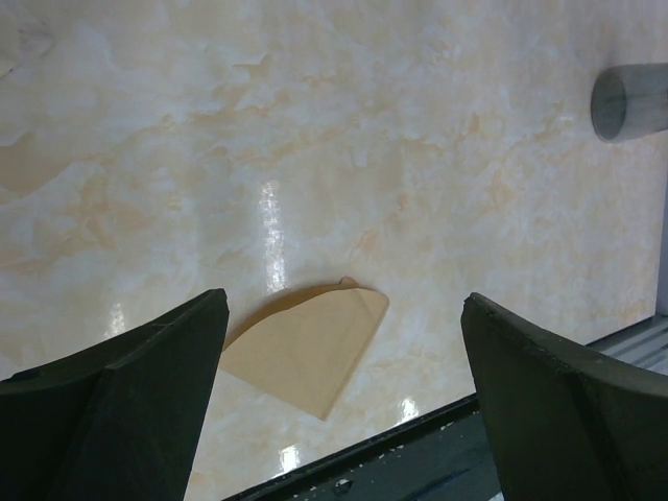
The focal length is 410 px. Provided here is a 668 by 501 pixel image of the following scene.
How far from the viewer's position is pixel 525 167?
43.1 centimetres

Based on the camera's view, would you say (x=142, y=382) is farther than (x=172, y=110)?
No

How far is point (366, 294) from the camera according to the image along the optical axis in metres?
0.332

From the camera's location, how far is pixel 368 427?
0.362 m

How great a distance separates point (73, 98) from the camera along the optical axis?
222 millimetres

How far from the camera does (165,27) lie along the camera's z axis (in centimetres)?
24.1

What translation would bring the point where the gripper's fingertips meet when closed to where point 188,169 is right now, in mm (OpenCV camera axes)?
(-97, -71, 108)

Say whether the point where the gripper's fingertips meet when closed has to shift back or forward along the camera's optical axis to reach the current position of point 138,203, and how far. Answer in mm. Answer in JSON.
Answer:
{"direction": "forward", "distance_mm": 96}

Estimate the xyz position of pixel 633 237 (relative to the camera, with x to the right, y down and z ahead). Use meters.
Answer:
(0.420, -0.020, 0.577)

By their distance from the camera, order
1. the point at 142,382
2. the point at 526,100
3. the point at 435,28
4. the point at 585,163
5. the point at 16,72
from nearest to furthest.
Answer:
the point at 142,382 → the point at 16,72 → the point at 435,28 → the point at 526,100 → the point at 585,163

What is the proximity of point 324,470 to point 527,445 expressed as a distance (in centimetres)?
29.0

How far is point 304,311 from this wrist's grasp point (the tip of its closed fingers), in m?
0.150

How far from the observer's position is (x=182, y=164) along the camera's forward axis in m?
0.255

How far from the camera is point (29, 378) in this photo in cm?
7.2

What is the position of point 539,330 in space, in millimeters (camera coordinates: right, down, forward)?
(52, 21, 105)

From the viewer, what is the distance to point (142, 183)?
245 mm

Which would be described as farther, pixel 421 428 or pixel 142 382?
pixel 421 428

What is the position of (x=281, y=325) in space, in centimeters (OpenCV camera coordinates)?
(-4.1, 5.2, 28.8)

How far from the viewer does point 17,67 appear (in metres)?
0.208

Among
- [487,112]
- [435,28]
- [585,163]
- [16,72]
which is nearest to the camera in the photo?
[16,72]

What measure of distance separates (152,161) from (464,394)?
14.40 inches

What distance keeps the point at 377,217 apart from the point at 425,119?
98 millimetres

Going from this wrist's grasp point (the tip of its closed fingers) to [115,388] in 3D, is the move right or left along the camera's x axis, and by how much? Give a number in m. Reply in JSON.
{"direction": "left", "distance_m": 0.045}

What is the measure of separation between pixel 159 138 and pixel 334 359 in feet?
0.670

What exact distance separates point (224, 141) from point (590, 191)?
0.454 metres

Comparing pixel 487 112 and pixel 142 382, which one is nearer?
pixel 142 382

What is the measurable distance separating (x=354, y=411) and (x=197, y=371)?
25.8 cm
